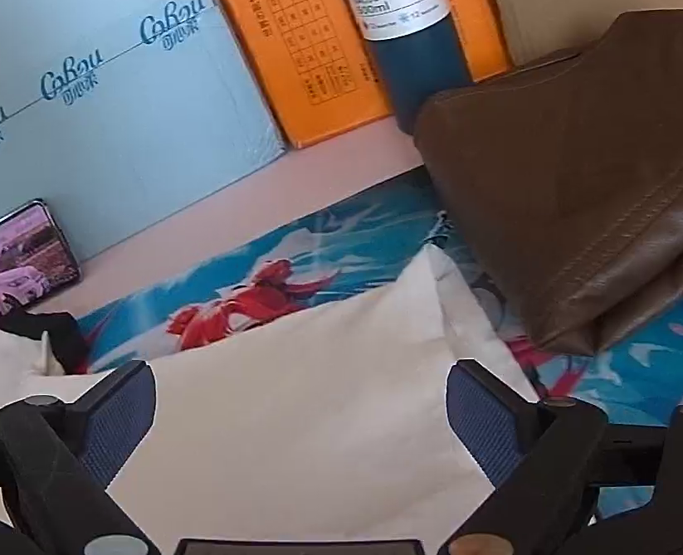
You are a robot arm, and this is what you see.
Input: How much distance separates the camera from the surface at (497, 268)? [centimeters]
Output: Around 26.3 centimeters.
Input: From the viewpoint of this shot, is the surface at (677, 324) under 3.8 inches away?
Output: Nope.
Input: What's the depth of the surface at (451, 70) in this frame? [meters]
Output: Around 0.421 meters.
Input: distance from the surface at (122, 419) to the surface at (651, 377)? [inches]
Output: Around 7.6 inches.
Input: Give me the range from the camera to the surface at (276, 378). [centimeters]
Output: Around 28.5 centimeters.
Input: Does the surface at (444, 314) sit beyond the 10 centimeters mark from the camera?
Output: Yep.
